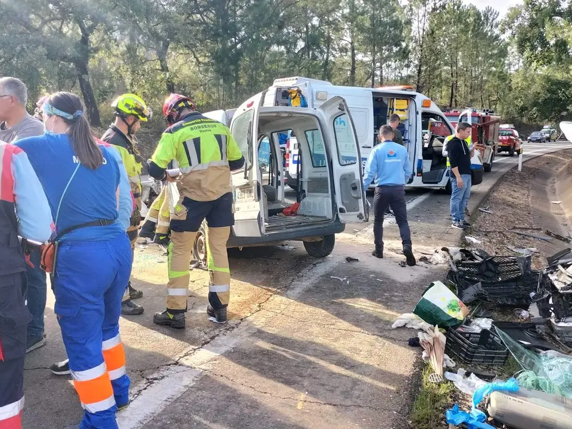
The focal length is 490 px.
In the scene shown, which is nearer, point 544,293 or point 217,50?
point 544,293

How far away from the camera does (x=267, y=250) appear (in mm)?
7030

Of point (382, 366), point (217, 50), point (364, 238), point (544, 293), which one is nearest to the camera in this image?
point (382, 366)

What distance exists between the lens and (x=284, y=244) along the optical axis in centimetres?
734

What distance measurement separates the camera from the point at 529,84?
121 ft

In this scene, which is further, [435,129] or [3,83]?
[435,129]

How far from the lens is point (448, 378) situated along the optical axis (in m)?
3.70

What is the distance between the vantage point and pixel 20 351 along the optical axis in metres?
2.33

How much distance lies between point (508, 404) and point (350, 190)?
3449mm

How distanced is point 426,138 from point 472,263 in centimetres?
769

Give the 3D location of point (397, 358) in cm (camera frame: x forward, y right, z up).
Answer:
(391, 89, -115)

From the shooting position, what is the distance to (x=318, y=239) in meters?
6.42

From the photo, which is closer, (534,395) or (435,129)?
(534,395)

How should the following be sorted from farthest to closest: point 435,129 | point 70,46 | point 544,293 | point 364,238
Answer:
1. point 70,46
2. point 435,129
3. point 364,238
4. point 544,293

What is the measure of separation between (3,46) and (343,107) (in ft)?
47.0

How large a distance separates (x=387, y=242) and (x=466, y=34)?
136 ft

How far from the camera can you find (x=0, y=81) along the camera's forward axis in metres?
3.53

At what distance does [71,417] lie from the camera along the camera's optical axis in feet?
9.86

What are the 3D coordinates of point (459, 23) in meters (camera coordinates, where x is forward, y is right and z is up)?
(40.56, 14.42, 15.89)

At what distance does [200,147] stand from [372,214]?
257 inches

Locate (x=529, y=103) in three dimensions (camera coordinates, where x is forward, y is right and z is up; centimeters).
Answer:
(3574, 1793, 814)

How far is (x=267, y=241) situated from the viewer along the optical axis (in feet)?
18.6

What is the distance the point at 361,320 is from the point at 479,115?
15167 mm
